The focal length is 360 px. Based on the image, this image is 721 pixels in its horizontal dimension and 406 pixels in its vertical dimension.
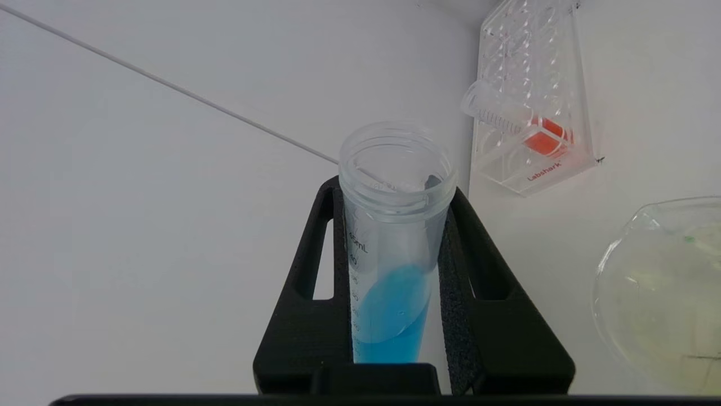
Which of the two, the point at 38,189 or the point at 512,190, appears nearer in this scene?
the point at 38,189

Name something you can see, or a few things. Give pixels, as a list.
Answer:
- beaker [665, 292]
- tube [394, 282]

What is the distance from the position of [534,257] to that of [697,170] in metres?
0.143

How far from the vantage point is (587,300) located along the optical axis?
29.3 cm

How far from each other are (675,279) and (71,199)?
0.420 m

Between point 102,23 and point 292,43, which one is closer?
point 102,23

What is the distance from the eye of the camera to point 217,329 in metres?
0.308

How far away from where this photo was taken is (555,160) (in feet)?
1.097

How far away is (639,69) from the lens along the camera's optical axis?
0.324m

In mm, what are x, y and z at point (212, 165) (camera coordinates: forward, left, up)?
(357, 142, 34)

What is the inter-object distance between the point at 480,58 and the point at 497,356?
631 mm

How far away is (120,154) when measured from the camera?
0.323 metres

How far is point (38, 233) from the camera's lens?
0.911 ft

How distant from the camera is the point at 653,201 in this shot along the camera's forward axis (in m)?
0.271

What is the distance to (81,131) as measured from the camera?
316 mm

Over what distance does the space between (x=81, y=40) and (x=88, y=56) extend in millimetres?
17

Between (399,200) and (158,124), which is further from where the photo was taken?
(158,124)

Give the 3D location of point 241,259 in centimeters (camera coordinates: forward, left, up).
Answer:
(33.8, 10.8, -5.5)
